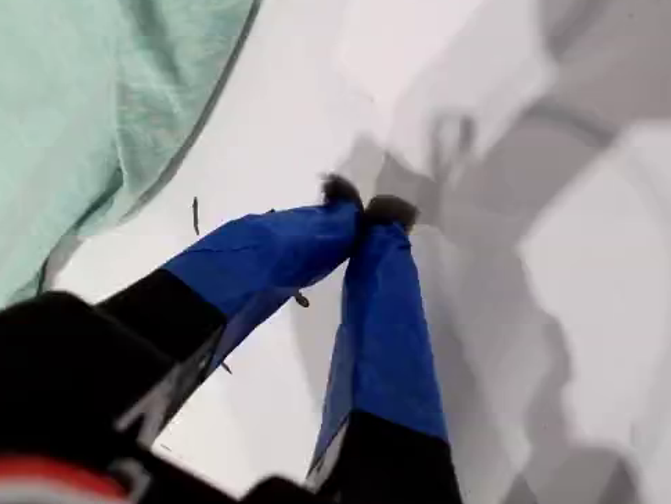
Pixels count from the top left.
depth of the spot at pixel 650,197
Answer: 16.1 centimeters
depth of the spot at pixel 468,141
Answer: 18.3 centimeters
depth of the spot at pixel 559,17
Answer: 16.8 centimeters
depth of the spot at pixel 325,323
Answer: 21.6 centimeters
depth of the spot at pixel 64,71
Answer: 24.5 centimeters
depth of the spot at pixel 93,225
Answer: 25.5 centimeters
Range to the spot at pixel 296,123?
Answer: 21.2 centimeters
